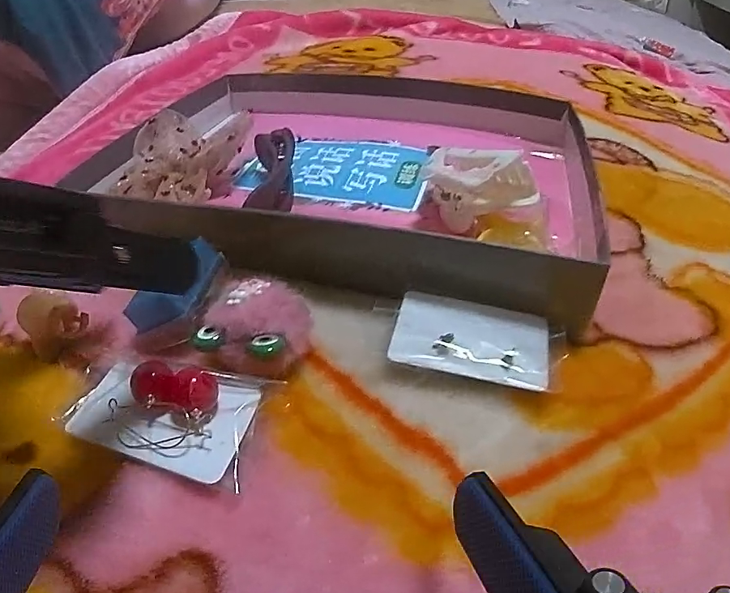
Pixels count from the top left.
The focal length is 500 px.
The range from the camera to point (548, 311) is 20 centimetres.
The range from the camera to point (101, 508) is 14 centimetres.
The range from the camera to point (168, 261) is 15 centimetres.
